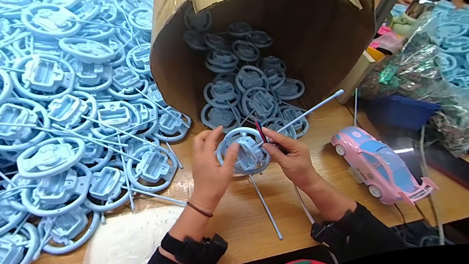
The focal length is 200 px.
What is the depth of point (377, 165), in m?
0.430
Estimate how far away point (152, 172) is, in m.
0.439
